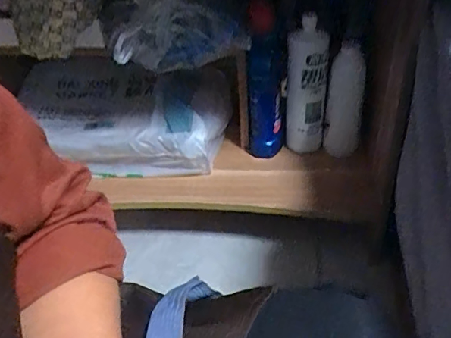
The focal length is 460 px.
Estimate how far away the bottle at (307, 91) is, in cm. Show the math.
Edges: (309, 12), (305, 153)
Real size ≈ 25.8 cm
Apparent size = sqrt((309 - 305)^2 + (153 - 12)^2) = 141 px
Depth = focal length * real size / apparent size = 460 * 25.8 / 141 = 84.2 cm
